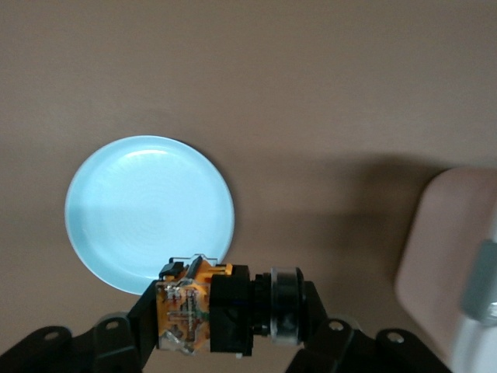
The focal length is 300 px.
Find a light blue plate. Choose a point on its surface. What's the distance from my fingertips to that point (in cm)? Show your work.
Where the fingertips would meet: at (232, 303), depth ≈ 16.4 cm
Light blue plate: at (149, 201), depth ≈ 34.7 cm
Forward = object depth - fingertip depth = 34.7 - 16.4 = 18.3 cm
Right of the fingertips ≈ -10.7 cm
Down from the fingertips ≈ -4.9 cm
Straight-line distance = √(forward² + right² + down²) = √(18.3² + (-10.7)² + (-4.9)²) = 21.8 cm
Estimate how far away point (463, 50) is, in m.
0.357
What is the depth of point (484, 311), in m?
0.232
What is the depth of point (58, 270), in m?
0.358
